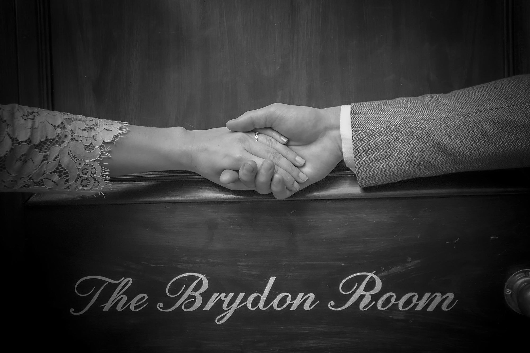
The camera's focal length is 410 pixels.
From this vantage point, how far off is the white shirt cuff? Report lengths in millimetres. Roughly is fine.
549mm
